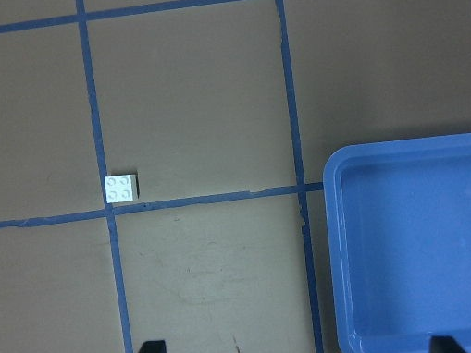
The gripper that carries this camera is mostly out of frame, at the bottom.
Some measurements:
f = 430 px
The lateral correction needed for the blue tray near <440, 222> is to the right.
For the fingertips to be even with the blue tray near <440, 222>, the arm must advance 37.0 centimetres.
